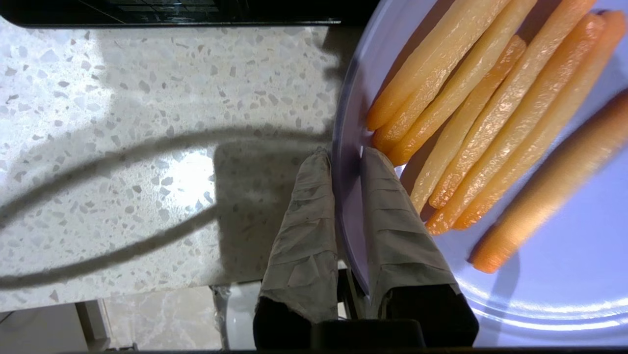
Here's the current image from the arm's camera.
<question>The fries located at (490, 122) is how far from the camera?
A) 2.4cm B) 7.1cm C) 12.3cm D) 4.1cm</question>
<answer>C</answer>
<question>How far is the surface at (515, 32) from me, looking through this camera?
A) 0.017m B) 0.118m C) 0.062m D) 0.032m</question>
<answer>B</answer>
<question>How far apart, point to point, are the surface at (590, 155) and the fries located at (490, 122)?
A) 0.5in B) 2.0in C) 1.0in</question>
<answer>B</answer>
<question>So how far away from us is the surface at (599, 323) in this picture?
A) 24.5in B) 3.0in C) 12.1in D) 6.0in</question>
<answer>D</answer>
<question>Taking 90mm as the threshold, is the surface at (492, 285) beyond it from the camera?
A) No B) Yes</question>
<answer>B</answer>
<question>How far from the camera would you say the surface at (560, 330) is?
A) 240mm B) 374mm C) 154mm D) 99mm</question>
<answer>C</answer>
